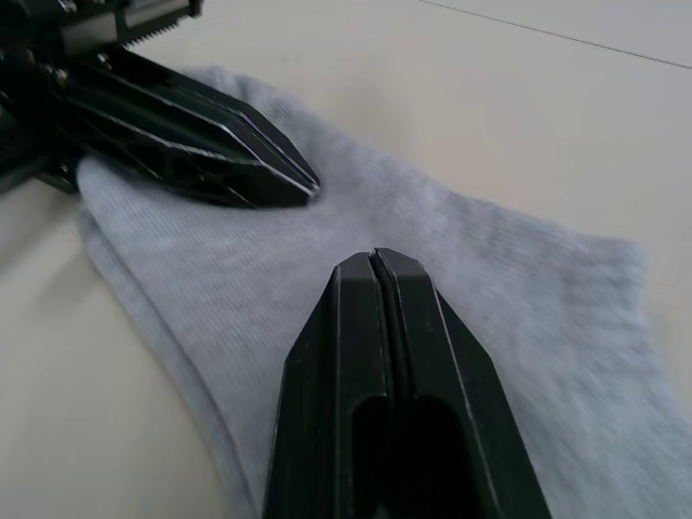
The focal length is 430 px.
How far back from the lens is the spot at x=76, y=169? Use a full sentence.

Relative to the camera, the spot at x=76, y=169 sits at a depth of 131 millimetres.

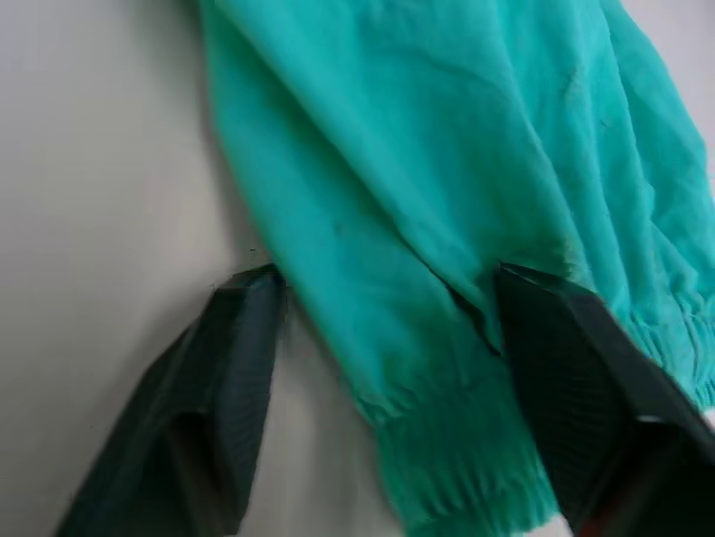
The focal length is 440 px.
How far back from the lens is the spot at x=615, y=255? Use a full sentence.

Relative to the camera, the spot at x=615, y=255 sits at a depth of 112 millimetres.

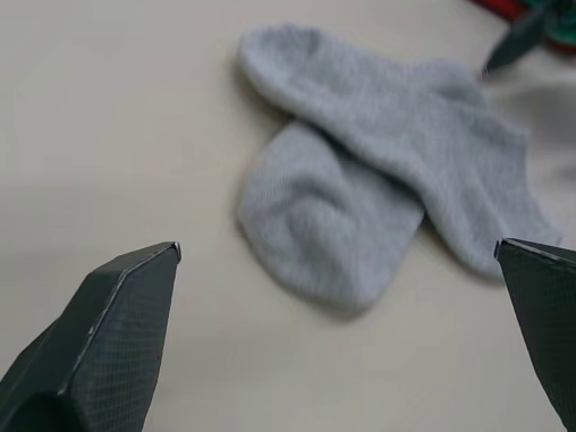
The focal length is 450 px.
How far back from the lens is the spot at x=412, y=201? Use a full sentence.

Relative to the camera, the spot at x=412, y=201 sits at a depth of 205 millimetres.

